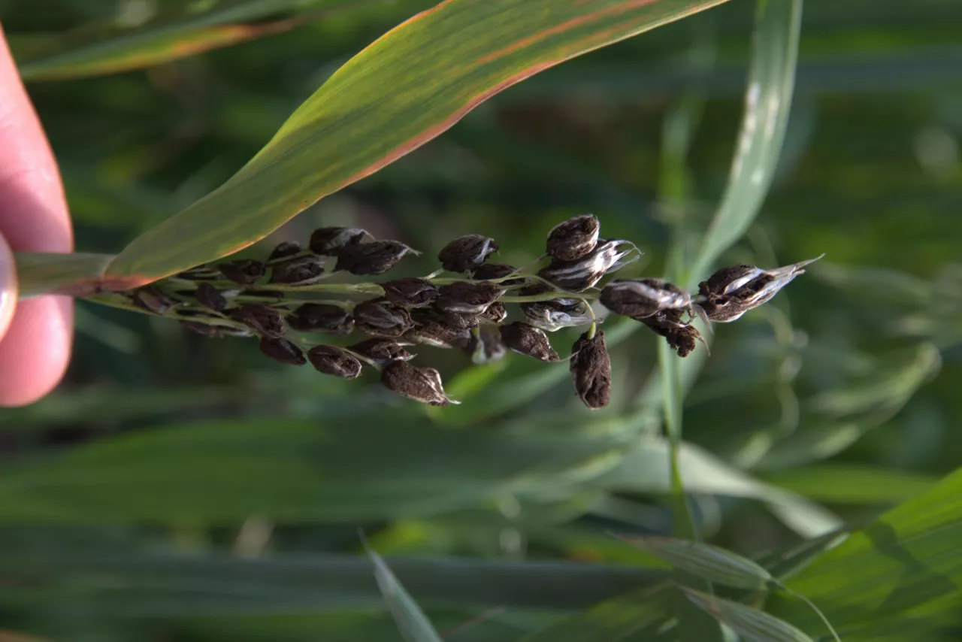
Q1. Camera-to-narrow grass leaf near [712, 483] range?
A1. about 7.2 inches

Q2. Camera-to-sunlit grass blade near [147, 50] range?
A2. about 6.5 inches

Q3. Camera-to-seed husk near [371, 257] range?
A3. about 4.7 inches

